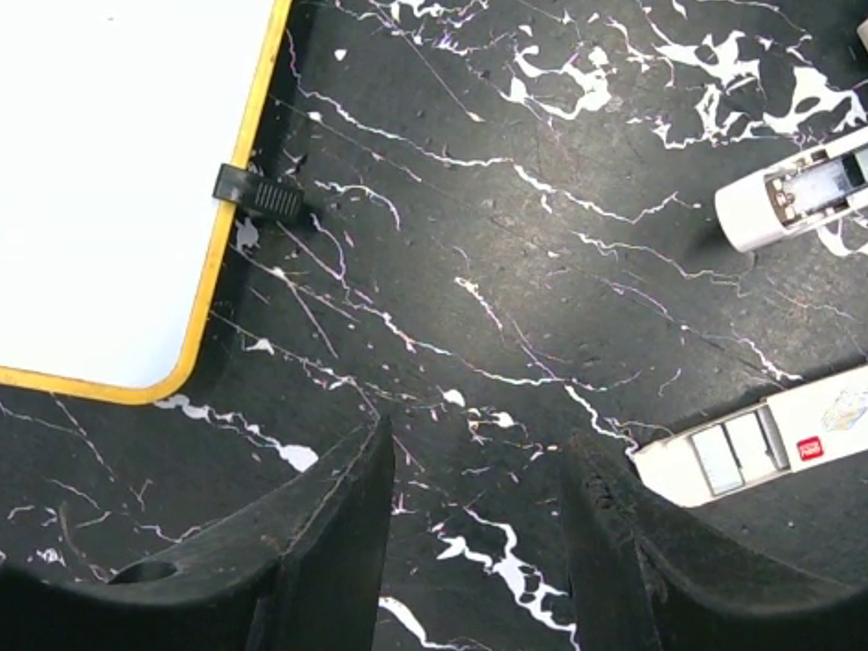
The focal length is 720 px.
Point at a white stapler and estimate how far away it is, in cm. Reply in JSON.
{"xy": [832, 181], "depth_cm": 25.7}
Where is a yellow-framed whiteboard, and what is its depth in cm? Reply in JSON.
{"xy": [92, 52], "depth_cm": 24.0}
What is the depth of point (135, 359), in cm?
26.4
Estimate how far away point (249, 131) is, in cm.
26.6
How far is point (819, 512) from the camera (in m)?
0.282
